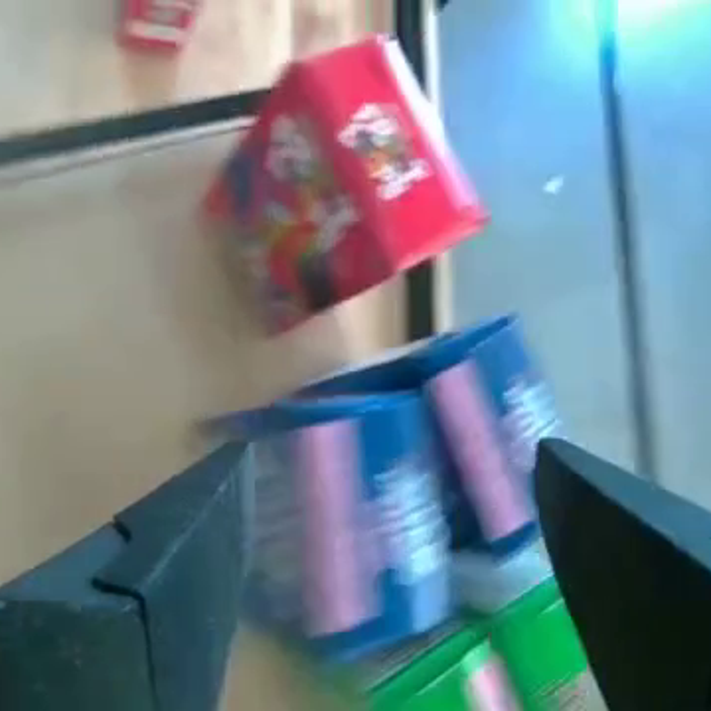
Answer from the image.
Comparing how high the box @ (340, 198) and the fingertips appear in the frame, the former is higher.
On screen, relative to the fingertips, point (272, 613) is lower.
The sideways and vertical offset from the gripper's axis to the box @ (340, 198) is 1.2 centimetres to the left and 3.1 centimetres up.
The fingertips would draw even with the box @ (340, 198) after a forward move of 11.0 centimetres.
